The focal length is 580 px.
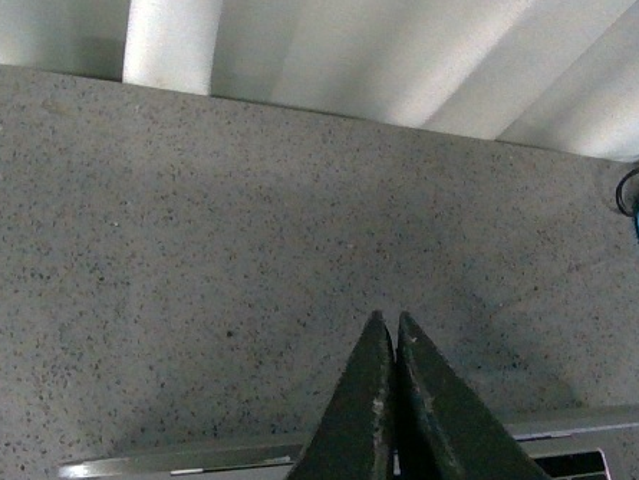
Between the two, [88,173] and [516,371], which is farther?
[516,371]

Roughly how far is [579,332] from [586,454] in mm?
85

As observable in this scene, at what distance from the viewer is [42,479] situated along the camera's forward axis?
26.1cm

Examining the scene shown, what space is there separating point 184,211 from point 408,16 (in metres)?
0.188

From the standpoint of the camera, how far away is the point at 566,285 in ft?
1.365

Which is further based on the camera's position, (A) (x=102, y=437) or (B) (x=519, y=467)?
(A) (x=102, y=437)

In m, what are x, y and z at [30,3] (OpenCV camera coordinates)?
(-0.160, -0.131, 0.312)

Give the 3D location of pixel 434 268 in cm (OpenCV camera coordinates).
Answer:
(7.7, 1.8, 38.2)

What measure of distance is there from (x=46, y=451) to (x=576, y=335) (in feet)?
1.093

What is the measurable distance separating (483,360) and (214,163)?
0.692 ft

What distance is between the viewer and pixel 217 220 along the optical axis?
0.344 metres

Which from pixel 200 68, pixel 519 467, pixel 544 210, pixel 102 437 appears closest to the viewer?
pixel 519 467

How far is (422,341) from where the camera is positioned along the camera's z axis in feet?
0.296

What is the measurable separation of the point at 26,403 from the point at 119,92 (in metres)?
0.191

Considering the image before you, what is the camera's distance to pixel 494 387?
36.0 cm

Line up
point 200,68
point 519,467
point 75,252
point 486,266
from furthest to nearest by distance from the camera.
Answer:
point 486,266, point 200,68, point 75,252, point 519,467

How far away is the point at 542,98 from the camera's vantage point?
440mm

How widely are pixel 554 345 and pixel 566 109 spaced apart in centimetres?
20.1

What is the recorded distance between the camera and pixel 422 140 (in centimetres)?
42.9

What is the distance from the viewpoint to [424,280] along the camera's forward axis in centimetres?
37.6

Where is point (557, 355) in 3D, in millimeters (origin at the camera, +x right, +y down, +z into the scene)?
(161, 78, 386)

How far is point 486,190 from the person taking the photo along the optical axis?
0.428 meters

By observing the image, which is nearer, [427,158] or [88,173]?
[88,173]
